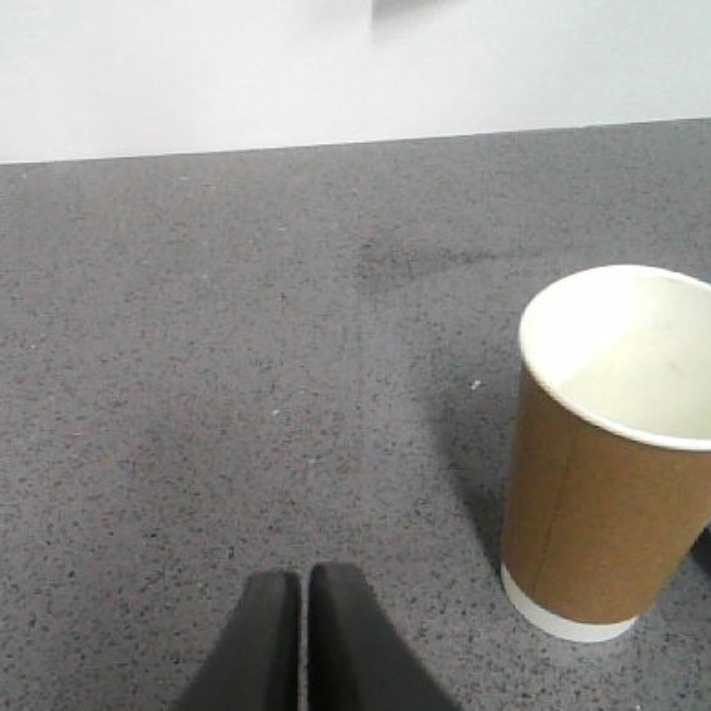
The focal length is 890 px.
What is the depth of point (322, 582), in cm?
11.2
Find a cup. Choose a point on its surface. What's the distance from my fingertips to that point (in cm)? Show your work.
Where the fingertips would meet: at (299, 621), depth ≈ 12.0 cm
Cup: at (657, 382), depth ≈ 33.7 cm
Forward = object depth - fingertip depth = 33.7 - 12.0 = 21.7 cm
Right of the fingertips ≈ 13.4 cm
Down from the fingertips ≈ -3.6 cm
Total distance = √(forward² + right² + down²) = √(21.7² + 13.4² + (-3.6)²) = 25.8 cm
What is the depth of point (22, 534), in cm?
39.8
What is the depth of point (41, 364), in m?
0.482
